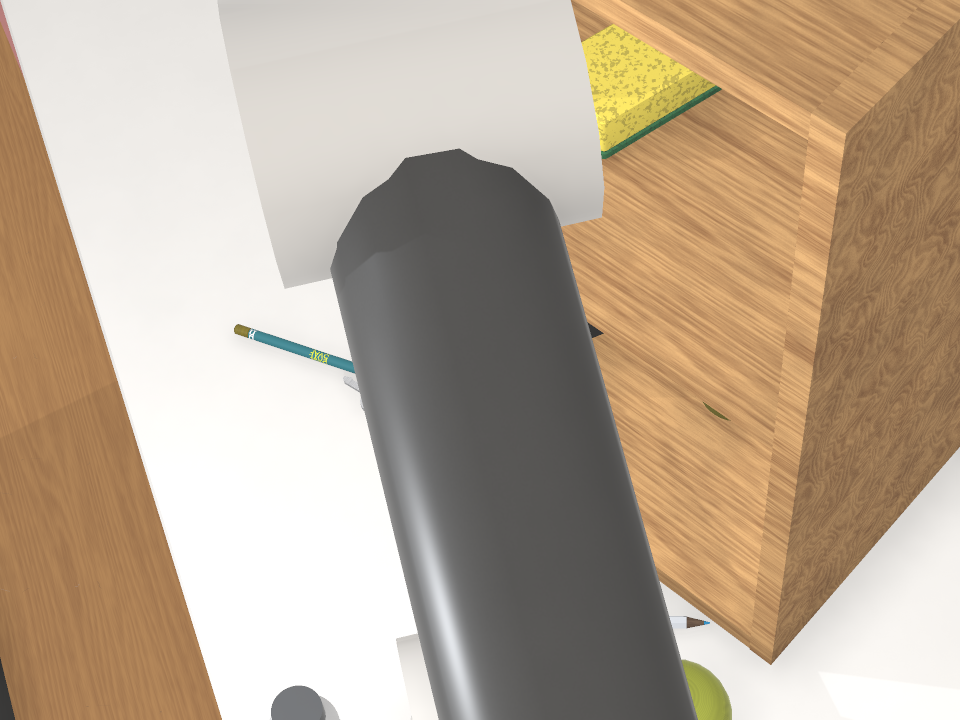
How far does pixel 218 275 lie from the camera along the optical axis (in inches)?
53.18

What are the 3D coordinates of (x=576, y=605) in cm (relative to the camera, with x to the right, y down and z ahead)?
(2.6, 6.6, 49.8)

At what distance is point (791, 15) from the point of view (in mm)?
763

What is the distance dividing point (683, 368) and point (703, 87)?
18.1 centimetres

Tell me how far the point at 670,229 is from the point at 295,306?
39.5cm

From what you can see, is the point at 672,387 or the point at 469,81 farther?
the point at 672,387

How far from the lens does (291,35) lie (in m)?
0.533

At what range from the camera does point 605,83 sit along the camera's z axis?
1031mm

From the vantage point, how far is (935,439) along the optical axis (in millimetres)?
1159

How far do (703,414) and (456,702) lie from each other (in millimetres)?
750

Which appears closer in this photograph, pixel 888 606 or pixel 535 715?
pixel 535 715

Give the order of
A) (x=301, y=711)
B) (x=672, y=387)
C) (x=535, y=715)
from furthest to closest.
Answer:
(x=672, y=387), (x=301, y=711), (x=535, y=715)

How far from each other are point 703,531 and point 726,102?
0.287 meters

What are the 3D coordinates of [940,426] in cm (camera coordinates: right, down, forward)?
(28.5, 4.1, 114.9)

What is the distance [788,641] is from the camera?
115.7cm

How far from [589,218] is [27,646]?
5.091ft

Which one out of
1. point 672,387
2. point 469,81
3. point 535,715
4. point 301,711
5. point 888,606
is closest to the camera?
point 535,715

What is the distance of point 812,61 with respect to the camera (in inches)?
29.47

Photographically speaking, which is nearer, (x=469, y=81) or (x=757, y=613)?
(x=469, y=81)

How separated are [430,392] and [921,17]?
34.1cm

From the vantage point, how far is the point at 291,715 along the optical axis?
1067 millimetres

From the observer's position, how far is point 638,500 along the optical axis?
120.6 centimetres

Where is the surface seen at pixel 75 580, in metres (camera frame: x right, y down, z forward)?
(-0.441, 0.240, 2.028)
